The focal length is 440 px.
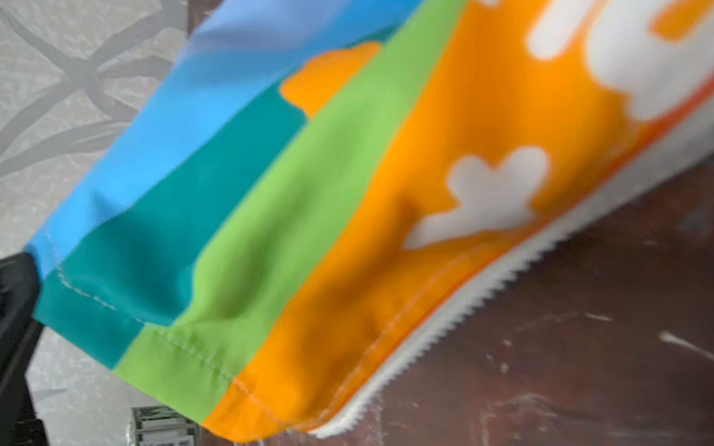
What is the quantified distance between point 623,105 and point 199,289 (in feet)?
0.327

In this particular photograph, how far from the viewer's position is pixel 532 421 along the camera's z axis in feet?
0.472

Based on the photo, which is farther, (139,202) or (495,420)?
(495,420)

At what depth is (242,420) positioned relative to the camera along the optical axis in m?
0.129

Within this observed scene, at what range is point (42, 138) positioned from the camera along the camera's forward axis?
1.566 feet

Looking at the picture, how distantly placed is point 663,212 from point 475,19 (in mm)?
66

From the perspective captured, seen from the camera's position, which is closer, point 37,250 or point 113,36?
point 37,250

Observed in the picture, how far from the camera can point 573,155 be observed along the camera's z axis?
0.107m

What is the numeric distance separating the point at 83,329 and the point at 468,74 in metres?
0.121

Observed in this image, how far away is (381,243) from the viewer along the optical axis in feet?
0.355

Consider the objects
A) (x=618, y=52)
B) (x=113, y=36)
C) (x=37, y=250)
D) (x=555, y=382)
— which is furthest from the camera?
(x=113, y=36)

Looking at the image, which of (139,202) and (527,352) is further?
(527,352)

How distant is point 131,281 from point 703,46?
13.0cm

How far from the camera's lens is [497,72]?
0.100 m

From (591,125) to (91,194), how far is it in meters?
0.124

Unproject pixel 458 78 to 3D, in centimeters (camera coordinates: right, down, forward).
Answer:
(1.8, -2.6, 9.9)

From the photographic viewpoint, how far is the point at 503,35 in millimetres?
99

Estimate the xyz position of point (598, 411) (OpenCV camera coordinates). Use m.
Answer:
(0.061, 0.047, 0.131)

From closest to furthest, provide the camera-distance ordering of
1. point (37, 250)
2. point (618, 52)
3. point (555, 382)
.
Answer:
point (618, 52), point (37, 250), point (555, 382)

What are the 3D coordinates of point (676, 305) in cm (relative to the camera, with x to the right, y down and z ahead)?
(7.1, 1.9, 12.2)

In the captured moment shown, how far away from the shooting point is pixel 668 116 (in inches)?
4.22

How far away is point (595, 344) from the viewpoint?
0.440ft
